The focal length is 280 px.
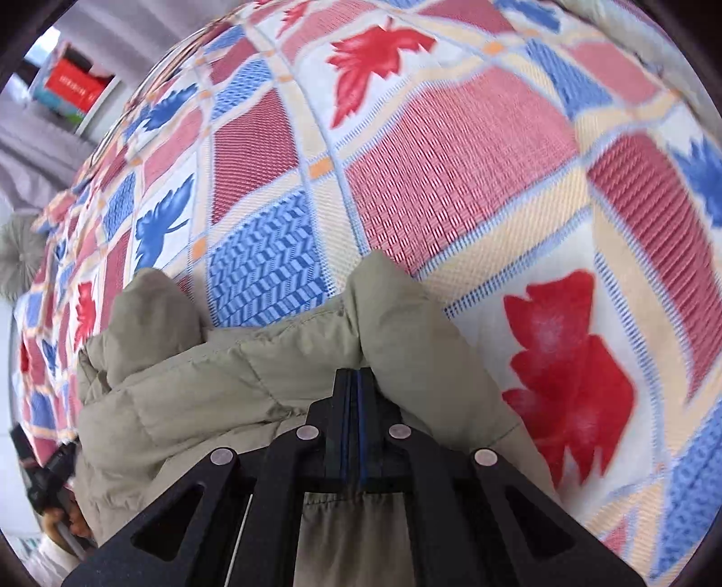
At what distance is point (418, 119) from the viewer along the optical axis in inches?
5.57

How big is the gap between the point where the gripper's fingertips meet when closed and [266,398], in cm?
4.7

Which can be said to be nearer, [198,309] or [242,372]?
[242,372]

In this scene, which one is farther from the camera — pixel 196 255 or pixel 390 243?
pixel 196 255

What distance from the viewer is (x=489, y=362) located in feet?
0.356

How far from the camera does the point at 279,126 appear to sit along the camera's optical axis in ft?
0.705

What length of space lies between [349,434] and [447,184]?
0.405 ft

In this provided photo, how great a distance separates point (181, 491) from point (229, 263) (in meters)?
0.168

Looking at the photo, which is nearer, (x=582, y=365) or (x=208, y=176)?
(x=582, y=365)

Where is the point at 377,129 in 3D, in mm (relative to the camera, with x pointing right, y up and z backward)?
(16, 122, -161)

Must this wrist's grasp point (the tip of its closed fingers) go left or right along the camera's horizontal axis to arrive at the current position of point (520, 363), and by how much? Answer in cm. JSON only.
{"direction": "right", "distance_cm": 6.9}

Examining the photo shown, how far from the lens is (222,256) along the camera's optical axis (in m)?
0.195

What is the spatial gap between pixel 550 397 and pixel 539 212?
8.1cm

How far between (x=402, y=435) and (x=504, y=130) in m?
0.154

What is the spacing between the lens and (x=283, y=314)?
0.162 meters

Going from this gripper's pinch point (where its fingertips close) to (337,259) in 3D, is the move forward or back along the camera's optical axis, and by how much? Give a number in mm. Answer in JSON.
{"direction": "forward", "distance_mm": 25}

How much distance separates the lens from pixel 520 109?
107 millimetres

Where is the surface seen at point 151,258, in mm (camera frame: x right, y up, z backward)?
(-227, 57, -251)

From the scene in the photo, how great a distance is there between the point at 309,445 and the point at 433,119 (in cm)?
17.7

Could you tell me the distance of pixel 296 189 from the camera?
0.183 meters

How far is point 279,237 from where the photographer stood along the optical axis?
17.5cm

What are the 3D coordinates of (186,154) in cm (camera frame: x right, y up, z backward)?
(-22.1, 20.5, -27.8)

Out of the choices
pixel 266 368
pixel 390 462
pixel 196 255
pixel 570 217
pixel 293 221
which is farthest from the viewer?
pixel 196 255

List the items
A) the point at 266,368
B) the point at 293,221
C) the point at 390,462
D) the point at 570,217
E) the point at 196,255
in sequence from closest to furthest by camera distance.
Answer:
the point at 390,462 → the point at 570,217 → the point at 266,368 → the point at 293,221 → the point at 196,255

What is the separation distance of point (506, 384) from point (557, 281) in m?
0.050

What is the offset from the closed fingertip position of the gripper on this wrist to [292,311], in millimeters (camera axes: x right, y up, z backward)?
(-36, 35, -31)

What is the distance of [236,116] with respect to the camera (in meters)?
0.249
